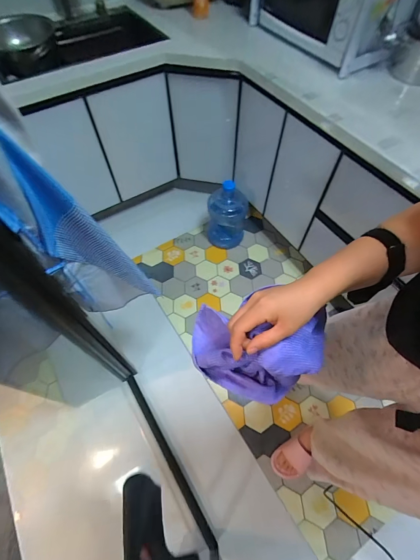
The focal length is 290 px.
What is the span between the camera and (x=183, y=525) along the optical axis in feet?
3.139

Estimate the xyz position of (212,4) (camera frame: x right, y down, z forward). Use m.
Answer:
(0.012, -1.305, 1.373)

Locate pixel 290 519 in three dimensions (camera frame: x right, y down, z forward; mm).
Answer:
(274, 811, 982)

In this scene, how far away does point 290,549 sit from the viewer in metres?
1.010

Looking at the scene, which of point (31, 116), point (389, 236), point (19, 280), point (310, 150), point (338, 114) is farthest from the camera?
point (310, 150)

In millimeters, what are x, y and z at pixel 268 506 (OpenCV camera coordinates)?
(204, 784, 1004)

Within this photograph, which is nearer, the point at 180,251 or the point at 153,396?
the point at 153,396

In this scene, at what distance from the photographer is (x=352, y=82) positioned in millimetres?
1065

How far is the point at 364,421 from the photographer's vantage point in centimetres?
65.6

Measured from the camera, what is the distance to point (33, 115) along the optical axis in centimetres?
106.5

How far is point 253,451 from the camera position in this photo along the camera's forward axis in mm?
1100

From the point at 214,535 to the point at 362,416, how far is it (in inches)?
27.19

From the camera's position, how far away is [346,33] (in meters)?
0.991

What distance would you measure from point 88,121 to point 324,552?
185.4 cm

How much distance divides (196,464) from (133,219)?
1332mm

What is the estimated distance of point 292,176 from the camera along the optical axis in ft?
4.301

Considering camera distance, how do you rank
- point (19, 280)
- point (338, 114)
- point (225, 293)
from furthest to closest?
1. point (225, 293)
2. point (338, 114)
3. point (19, 280)

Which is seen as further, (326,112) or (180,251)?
(180,251)

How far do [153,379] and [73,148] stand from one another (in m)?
1.186

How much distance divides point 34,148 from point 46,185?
3.509ft

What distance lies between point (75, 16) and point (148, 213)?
3.007 ft

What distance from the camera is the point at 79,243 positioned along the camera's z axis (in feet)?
2.038

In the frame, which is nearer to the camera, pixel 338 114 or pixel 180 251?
pixel 338 114
